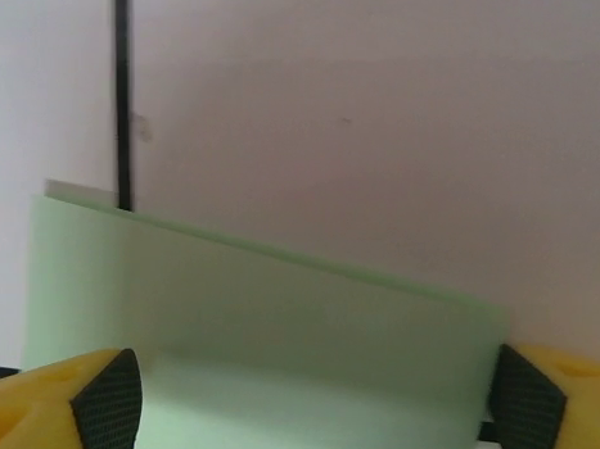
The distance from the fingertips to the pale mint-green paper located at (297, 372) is 0.9 centimetres.
